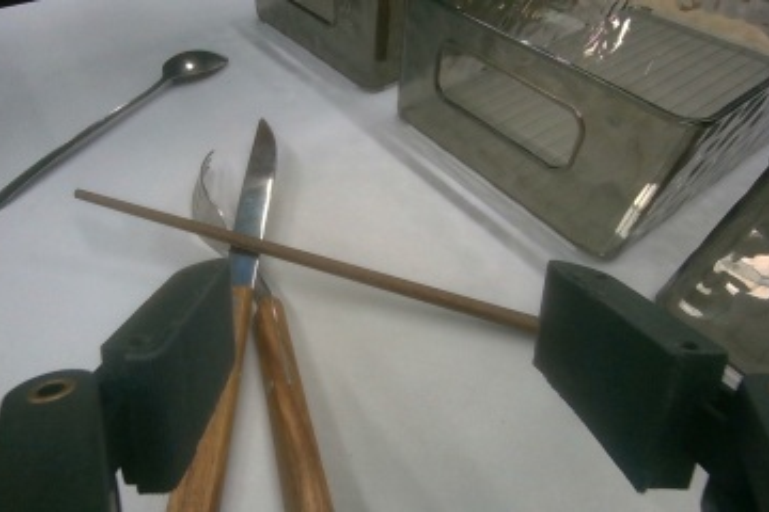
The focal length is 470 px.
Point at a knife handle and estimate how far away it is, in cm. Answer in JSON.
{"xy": [304, 485], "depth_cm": 13.6}
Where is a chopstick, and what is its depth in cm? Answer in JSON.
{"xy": [432, 295], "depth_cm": 19.5}
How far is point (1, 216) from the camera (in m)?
0.236
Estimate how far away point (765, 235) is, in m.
0.147
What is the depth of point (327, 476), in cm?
15.6
